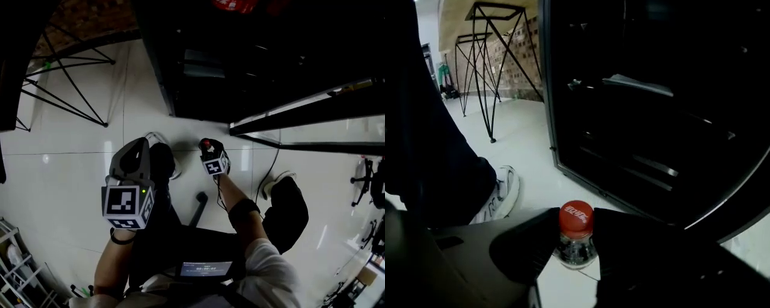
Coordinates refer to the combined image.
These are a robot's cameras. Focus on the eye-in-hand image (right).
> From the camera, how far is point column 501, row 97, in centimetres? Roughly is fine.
It's 152 cm away.
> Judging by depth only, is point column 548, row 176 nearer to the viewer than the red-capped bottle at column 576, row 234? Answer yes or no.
No.
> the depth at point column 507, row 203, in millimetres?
The depth is 283 mm.
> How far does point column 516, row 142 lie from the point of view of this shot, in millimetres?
Somewhere near 554 mm.
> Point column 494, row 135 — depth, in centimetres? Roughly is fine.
63 cm from the camera.
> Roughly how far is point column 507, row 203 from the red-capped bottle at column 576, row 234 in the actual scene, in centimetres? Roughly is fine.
They're about 28 cm apart.
